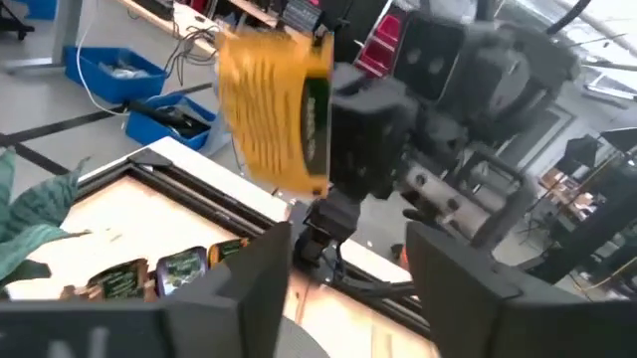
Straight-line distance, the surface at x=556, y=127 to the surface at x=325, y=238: 525.2 centimeters.
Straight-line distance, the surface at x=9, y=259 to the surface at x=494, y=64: 31.7 centimeters.
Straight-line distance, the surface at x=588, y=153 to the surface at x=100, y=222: 560.3 centimeters.
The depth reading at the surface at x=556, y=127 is 454.1 centimeters.
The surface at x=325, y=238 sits 59.0 centimeters from the camera.
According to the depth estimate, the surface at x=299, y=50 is 10.5 centimeters from the camera.
